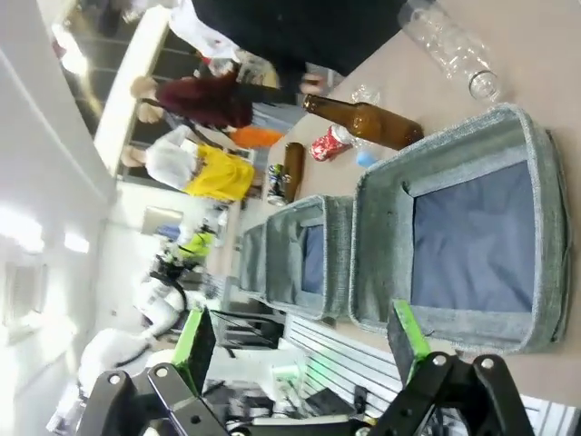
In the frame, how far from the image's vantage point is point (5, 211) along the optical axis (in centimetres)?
182.0

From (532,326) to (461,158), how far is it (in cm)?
23.4

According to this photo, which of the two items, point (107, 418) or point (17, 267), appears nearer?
point (107, 418)

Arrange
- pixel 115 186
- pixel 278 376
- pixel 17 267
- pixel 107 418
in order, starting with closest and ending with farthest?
pixel 107 418
pixel 278 376
pixel 17 267
pixel 115 186

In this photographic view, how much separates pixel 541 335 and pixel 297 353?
937 millimetres

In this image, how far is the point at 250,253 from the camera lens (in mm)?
1128

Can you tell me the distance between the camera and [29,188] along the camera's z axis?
2.172 meters

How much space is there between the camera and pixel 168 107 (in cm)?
188.3

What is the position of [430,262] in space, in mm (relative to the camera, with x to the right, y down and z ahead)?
(192, 50, 424)

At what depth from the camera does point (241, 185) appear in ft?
8.490

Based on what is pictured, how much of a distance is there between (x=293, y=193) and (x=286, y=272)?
10.08 inches

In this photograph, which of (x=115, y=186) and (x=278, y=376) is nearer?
(x=278, y=376)

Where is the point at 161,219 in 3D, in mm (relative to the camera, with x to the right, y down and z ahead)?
(-2169, -101, 5272)

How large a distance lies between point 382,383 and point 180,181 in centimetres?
214.9

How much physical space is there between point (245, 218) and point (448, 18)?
7.681ft

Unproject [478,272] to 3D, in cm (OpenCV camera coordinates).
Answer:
(22.1, 5.5, 34.3)

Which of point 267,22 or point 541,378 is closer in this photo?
point 541,378

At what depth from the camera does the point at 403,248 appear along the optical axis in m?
0.475

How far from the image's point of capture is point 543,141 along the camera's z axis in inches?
9.04

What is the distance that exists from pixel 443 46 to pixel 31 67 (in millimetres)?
2642

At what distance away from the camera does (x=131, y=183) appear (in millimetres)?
5081

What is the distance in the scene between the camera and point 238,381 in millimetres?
981

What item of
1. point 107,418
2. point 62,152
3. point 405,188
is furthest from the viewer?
point 62,152
